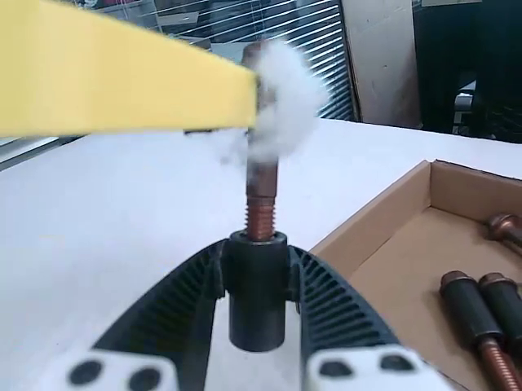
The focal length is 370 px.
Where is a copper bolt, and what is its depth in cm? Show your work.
Pixel: (504, 227)
Opposite edges: (504, 213), (504, 239)
Size in pixels = 239 - 213 = 26 px
Actual size: about 1.8 cm
Distance from the camera = focal length * actual size / size in pixels = 370 * 1.8 / 26 = 25.6 cm
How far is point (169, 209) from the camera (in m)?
0.370
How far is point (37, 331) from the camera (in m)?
0.257
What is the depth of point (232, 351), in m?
0.223
